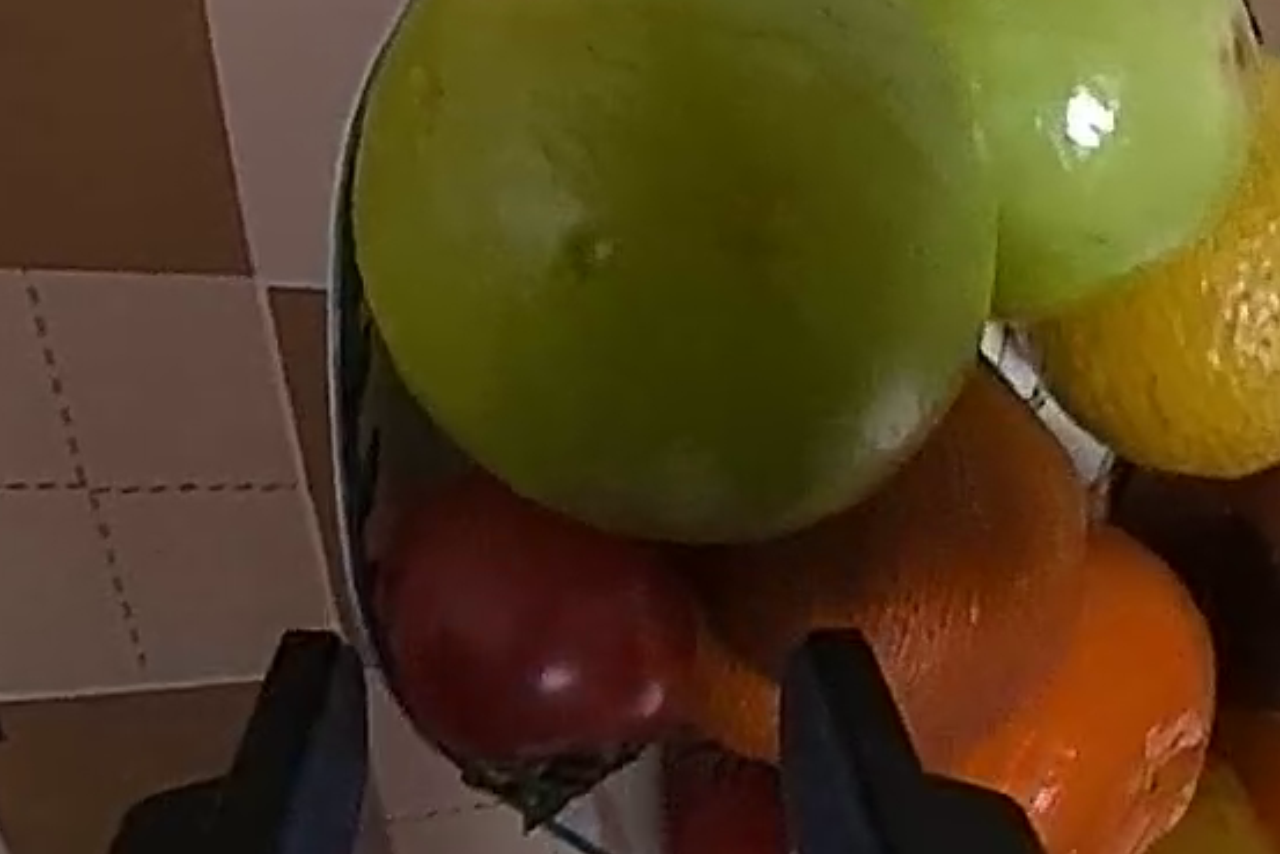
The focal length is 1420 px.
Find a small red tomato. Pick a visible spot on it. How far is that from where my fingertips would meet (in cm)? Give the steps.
Where the fingertips would meet: at (558, 665), depth ≈ 13.1 cm
Small red tomato: at (528, 637), depth ≈ 12.7 cm
Forward = object depth - fingertip depth = 12.7 - 13.1 = -0.4 cm
Right of the fingertips ≈ -0.3 cm
Down from the fingertips ≈ -0.4 cm
Total distance = sqrt(forward^2 + right^2 + down^2) = sqrt((-0.4)^2 + (-0.3)^2 + (-0.4)^2) = 0.6 cm
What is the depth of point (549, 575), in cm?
12.8
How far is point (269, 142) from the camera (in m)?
0.15
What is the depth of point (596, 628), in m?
0.13
